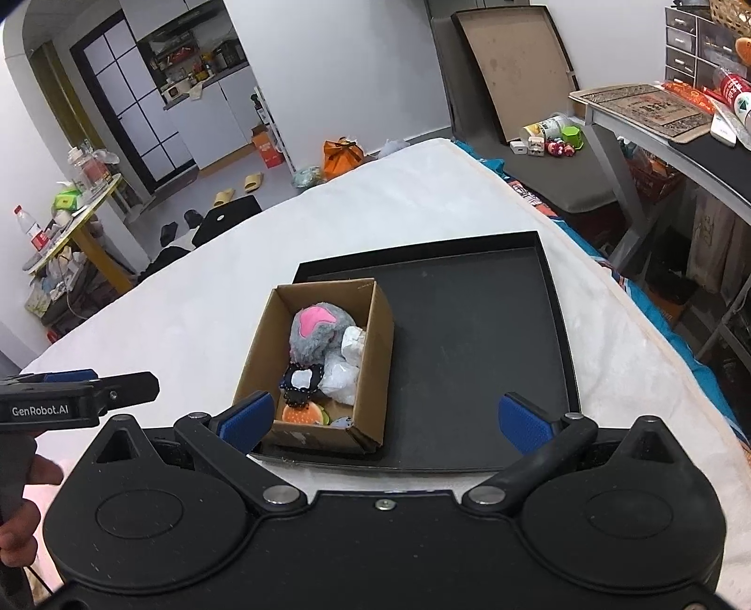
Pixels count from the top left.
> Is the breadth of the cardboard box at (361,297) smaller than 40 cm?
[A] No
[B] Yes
[B] Yes
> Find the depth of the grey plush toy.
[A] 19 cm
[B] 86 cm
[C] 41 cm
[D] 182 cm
[C] 41 cm
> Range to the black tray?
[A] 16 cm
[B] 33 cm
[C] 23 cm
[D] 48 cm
[D] 48 cm
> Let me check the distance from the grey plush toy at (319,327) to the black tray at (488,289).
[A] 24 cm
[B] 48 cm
[A] 24 cm
